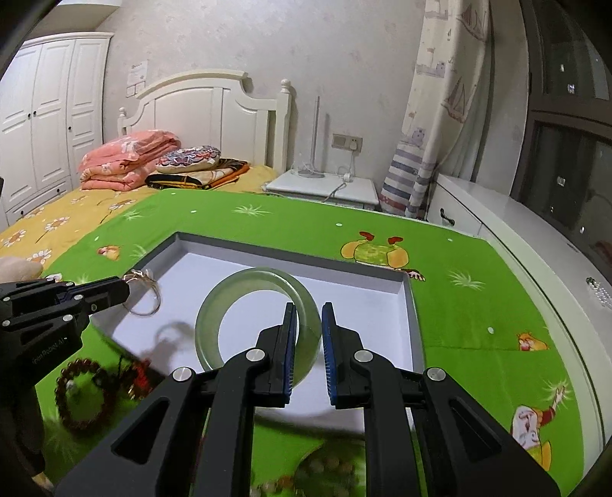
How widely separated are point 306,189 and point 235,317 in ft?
3.050

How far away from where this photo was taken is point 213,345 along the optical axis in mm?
124

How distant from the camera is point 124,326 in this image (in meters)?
0.177

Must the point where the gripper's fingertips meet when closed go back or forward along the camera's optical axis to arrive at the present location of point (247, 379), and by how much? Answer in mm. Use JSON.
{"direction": "back", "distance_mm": 66}

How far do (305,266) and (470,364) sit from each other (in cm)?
21.1

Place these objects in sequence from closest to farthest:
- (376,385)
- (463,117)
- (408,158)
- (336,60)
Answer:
(376,385) → (463,117) → (408,158) → (336,60)

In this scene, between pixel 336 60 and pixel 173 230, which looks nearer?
pixel 173 230

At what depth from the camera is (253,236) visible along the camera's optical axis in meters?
0.348

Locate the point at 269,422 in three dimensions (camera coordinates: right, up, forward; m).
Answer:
(-0.027, -0.120, 0.133)

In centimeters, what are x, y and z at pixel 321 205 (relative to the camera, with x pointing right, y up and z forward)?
(2.7, 9.6, 47.1)

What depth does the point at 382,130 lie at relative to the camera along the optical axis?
118.6 centimetres

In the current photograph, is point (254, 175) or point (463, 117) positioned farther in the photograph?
point (254, 175)

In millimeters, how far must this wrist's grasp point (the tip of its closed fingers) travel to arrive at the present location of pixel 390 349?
110

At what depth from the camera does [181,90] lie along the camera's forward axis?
1.166m

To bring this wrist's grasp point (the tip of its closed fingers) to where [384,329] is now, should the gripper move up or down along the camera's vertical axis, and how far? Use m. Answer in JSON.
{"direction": "down", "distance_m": 0.038}

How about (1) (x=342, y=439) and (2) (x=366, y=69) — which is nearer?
(1) (x=342, y=439)

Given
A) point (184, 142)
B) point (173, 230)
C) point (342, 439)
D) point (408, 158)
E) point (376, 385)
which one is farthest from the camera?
point (184, 142)

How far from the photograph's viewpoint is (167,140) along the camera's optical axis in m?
1.260

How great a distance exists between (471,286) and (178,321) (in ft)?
1.216

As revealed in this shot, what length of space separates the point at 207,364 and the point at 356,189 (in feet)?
3.710

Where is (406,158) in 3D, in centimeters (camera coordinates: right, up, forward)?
(44.9, 43.1, 95.4)

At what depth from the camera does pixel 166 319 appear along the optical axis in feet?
0.646

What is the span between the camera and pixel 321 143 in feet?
4.236

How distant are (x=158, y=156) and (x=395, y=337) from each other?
5.163ft

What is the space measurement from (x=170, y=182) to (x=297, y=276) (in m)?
1.052

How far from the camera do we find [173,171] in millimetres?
985

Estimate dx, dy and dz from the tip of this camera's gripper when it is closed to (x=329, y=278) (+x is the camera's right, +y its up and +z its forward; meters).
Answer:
(0.023, 0.008, 0.135)
